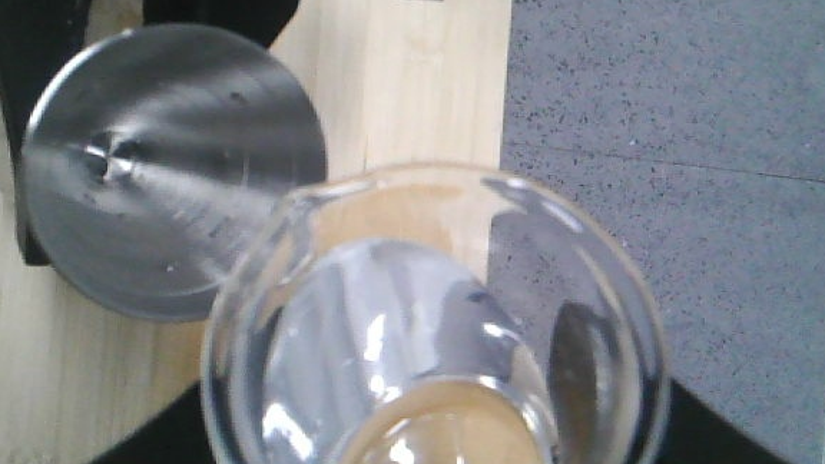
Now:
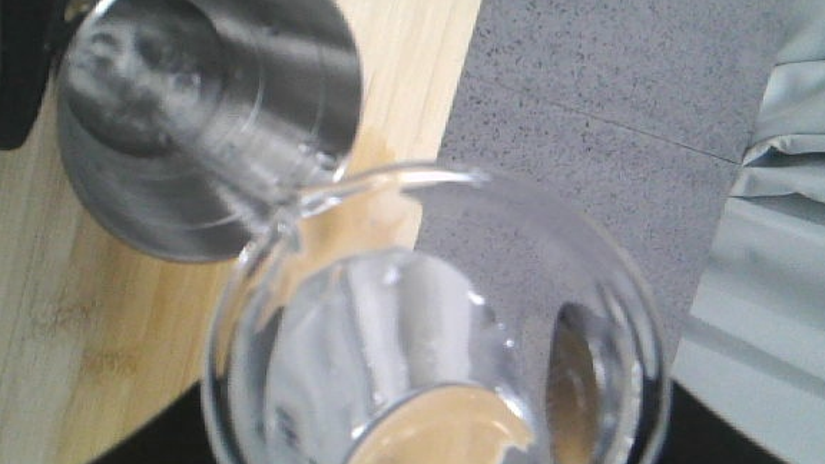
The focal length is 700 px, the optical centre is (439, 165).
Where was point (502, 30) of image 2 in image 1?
[537, 94]
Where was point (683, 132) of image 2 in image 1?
[764, 160]
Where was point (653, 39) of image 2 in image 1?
[703, 73]
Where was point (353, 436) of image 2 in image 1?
moved
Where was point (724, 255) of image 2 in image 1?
out of view
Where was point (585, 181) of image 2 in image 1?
[665, 228]
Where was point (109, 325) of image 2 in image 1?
hidden
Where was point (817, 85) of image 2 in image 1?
out of view
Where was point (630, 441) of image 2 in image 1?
on the gripper
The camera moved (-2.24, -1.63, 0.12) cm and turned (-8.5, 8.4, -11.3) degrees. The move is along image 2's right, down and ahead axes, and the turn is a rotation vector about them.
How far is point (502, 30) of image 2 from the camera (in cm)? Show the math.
Same point in image 1: (537, 94)
Lens distortion: small
Without the rotation = (537, 94) rotated by (8.5, -8.4, 11.3) degrees = (458, 0)
Disparity in x = 458 - 502 = -44 px
Pixels from centre = 458 - 439 = 19 px
Depth = (focal length · move right - pixels from centre · move ahead) / disparity = (700 · (-2.24) - 19 · 0.12) / (-44) = (-1568 - 2.28) / (-44) = -1570.28 / (-44) = 35.7 cm
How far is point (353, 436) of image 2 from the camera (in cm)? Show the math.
Same point in image 1: it moved, so can't triangulate
Depth by eye ≈ 10.3 cm
